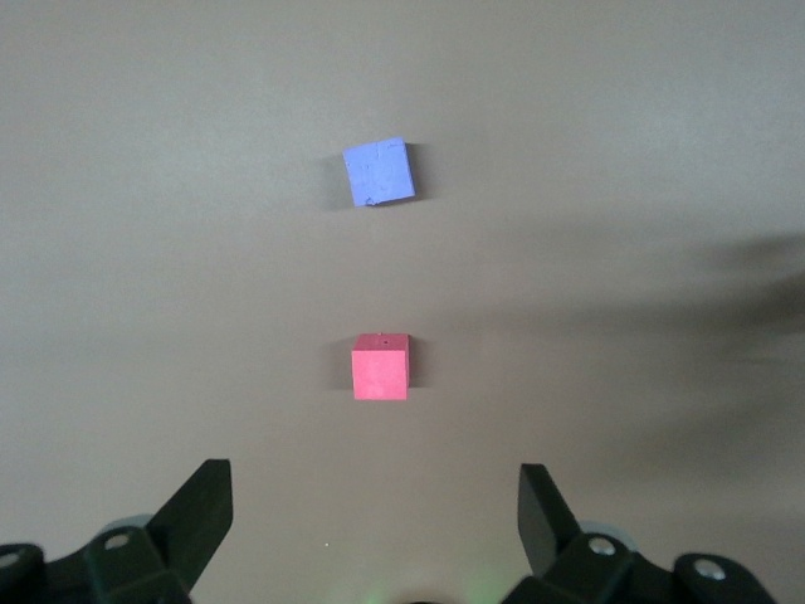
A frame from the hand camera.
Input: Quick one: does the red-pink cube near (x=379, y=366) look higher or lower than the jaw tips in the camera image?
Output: higher
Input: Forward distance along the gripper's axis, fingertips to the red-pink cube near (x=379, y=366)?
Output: 0.377 meters
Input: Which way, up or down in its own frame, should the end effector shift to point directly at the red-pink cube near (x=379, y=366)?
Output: down
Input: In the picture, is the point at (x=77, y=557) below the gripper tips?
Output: yes
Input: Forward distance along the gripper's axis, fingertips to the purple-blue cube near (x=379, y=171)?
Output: 0.345 meters
